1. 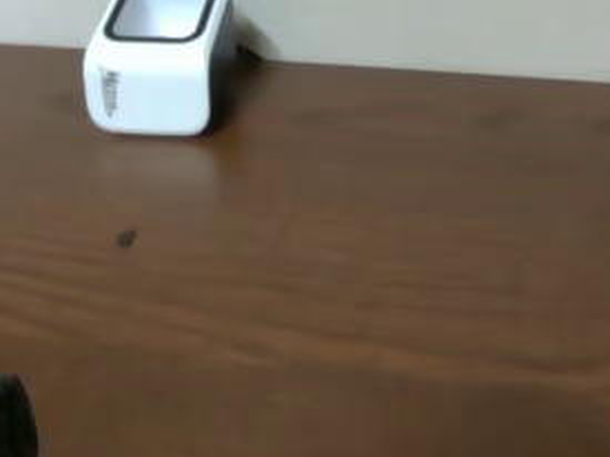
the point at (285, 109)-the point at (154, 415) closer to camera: The point at (154, 415).
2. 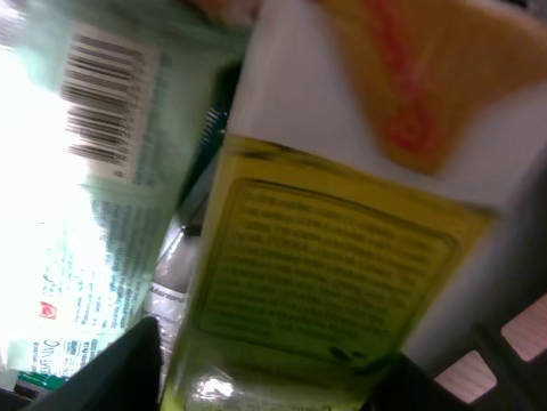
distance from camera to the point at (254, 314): 6.7 cm.
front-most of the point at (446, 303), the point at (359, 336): The point at (359, 336).
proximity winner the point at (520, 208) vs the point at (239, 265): The point at (239, 265).
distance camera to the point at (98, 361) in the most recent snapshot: 6.7 cm.
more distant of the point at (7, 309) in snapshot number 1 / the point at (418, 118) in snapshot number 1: The point at (418, 118) in snapshot number 1.
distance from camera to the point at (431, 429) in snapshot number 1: 30.1 cm.
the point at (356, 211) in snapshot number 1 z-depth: 43.0 cm.
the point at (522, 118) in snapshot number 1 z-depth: 51.4 cm.
